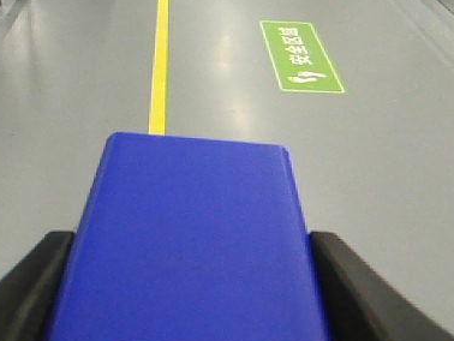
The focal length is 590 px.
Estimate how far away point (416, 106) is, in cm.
230.1
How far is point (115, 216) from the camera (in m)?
0.123
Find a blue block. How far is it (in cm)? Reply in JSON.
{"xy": [187, 327], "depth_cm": 9.8}
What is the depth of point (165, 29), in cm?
278.1
